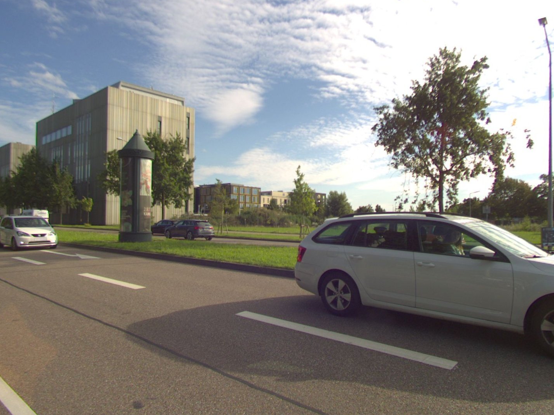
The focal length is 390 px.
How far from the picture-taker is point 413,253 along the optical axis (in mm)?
4804

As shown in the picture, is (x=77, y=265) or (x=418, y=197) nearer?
(x=77, y=265)

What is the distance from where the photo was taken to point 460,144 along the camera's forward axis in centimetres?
1950

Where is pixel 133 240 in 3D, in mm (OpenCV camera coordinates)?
(-6710, 1525, 18213)

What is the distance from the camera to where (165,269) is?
430 inches

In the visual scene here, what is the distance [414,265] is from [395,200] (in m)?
20.1

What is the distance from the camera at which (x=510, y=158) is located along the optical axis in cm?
1968

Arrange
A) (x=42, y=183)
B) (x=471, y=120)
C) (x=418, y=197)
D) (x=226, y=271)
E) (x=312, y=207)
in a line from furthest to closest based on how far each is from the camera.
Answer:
1. (x=42, y=183)
2. (x=312, y=207)
3. (x=418, y=197)
4. (x=471, y=120)
5. (x=226, y=271)

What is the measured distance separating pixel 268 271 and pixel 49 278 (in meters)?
5.37

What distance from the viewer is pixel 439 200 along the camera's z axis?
24487mm

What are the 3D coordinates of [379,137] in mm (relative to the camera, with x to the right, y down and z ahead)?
(6102, -4045, 23101)

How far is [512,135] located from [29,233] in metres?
24.8

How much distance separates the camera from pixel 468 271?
4337 mm

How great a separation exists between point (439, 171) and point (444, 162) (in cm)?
54

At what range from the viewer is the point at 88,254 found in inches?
617

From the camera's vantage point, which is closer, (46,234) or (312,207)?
(46,234)

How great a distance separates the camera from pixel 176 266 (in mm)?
11338

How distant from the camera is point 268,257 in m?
11.4

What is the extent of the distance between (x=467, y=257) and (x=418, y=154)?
19590 mm

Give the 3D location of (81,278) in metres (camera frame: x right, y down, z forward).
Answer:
(-4.69, 1.66, 9.33)

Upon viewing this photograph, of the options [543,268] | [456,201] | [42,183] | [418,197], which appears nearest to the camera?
[543,268]

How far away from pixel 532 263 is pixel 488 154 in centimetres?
1810

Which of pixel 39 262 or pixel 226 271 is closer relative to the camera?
pixel 226 271
